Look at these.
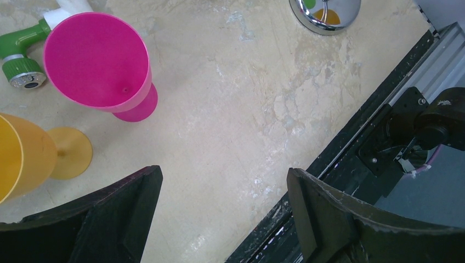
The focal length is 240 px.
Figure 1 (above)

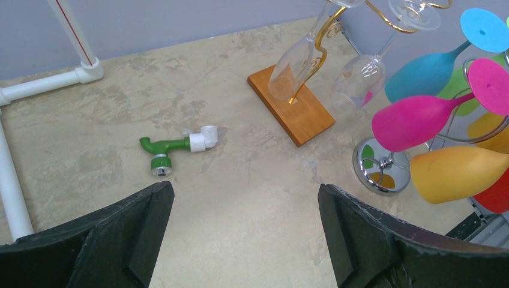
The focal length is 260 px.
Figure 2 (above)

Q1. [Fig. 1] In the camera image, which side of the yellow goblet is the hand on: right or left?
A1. Right.

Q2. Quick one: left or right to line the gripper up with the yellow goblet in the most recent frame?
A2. Right.

